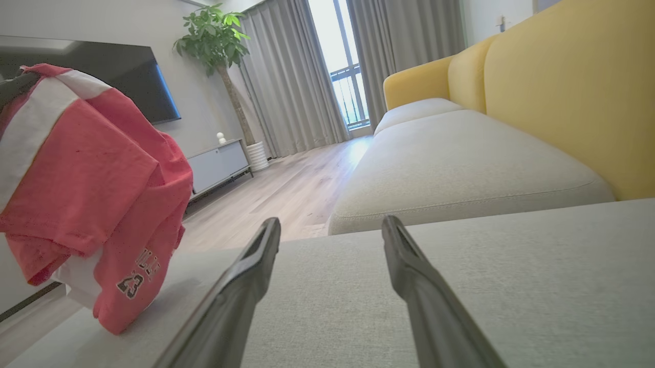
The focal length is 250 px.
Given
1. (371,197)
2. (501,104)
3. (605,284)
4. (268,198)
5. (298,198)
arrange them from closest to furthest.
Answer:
(605,284), (371,197), (501,104), (298,198), (268,198)

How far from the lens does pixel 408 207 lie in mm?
526

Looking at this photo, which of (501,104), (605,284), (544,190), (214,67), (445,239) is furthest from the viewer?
(214,67)

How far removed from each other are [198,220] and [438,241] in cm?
217.2

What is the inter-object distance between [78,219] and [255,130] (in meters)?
3.906

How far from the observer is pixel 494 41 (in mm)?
1135

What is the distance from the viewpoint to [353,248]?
36.2 centimetres

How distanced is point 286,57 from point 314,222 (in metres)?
3.013

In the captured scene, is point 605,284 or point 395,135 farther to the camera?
point 395,135

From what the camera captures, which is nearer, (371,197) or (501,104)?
(371,197)

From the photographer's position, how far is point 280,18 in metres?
3.279

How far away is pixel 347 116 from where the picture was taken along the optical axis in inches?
146.53

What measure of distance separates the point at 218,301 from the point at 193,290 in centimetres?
36.4

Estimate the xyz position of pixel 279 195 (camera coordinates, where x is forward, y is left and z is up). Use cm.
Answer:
(209.6, 40.2, 7.3)

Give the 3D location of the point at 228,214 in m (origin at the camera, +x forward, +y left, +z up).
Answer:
(2.003, 0.789, -0.085)

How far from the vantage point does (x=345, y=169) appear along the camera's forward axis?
2.238m

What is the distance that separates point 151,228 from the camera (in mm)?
306

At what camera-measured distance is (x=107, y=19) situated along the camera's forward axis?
6.861 feet

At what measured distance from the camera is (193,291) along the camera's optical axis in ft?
1.213

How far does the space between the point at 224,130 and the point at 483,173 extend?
3325 mm

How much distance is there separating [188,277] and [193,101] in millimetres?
3058

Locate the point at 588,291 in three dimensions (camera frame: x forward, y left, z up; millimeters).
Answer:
(196, -213, -72)

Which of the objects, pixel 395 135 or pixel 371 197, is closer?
pixel 371 197
